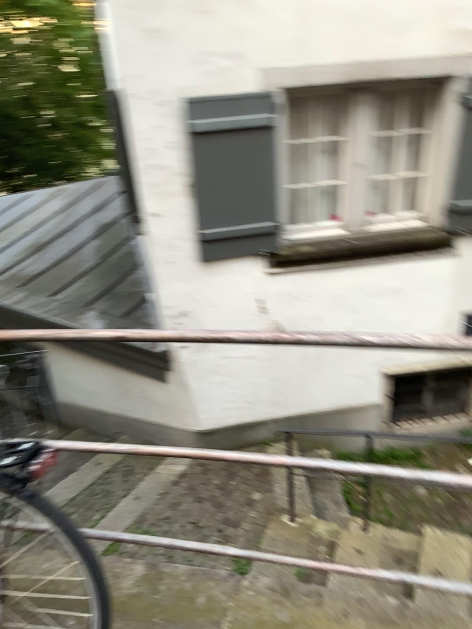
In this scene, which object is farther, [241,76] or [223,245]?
[223,245]

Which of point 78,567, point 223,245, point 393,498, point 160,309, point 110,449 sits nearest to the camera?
point 110,449

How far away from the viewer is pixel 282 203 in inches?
169

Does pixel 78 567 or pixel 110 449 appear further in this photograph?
pixel 78 567

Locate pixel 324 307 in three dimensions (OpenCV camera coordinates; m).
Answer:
(0.75, -0.05, 4.47)

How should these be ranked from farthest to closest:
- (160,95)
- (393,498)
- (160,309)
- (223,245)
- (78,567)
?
(393,498) → (160,309) → (223,245) → (160,95) → (78,567)

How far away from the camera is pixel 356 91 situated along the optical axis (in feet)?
13.1

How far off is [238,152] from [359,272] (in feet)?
4.72

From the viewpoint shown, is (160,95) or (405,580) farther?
(160,95)

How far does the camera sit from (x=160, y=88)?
3600 mm

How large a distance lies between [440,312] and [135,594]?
3.71 m

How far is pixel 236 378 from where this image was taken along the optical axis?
462 cm

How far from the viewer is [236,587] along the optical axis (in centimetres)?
162

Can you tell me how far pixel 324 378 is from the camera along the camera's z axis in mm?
4805

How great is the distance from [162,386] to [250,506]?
1.33m

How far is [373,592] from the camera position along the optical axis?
5.18 ft

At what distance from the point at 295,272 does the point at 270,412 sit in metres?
1.43

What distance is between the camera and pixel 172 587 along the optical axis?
1.64 meters

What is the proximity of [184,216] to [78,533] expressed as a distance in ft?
9.66

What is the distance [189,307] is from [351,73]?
213 centimetres

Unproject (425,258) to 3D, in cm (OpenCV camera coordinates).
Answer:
(159, -46, 440)

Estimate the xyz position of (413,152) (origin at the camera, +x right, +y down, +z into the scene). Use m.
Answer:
(1.45, -1.32, 4.28)

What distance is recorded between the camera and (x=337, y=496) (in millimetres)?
4465
